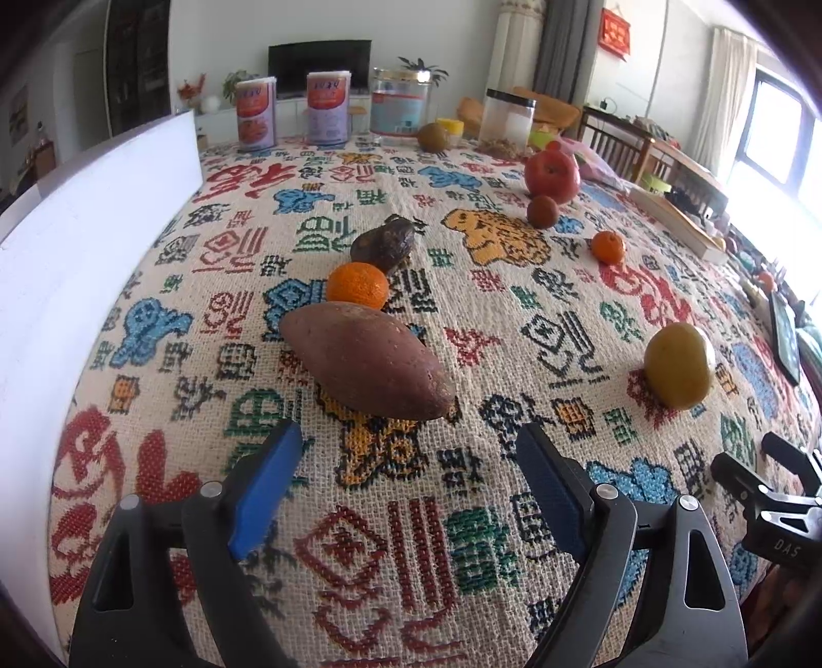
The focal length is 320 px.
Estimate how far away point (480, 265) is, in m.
0.211
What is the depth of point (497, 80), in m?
1.947
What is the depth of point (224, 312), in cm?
15.9
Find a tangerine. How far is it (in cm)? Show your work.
Pixel: (355, 281)
Edge pixels: (328, 278), (388, 289)
Size in pixels = √((388 - 328)² + (289 - 278)²) = 61 px
Real size ≈ 3.1 cm
Distance from the camera = focal length · real size / size in pixels = 320 · 3.1 / 61 = 16.3 cm
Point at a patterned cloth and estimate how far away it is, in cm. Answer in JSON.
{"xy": [409, 546], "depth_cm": 9.4}
